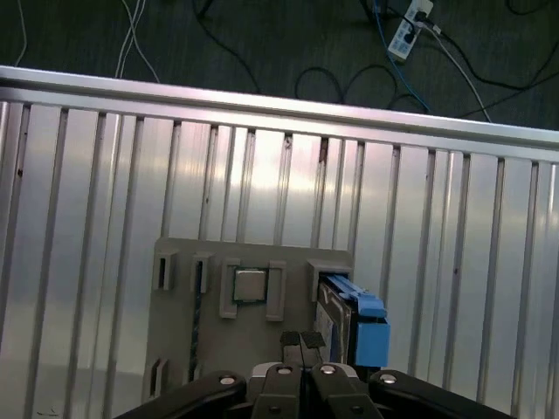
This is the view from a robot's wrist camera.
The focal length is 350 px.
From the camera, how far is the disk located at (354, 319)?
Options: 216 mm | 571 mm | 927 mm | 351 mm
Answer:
216 mm
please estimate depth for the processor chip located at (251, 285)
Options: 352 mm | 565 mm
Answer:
352 mm
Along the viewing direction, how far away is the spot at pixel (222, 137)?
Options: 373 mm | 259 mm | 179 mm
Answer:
373 mm
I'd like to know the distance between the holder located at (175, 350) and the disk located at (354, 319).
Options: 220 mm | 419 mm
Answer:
220 mm
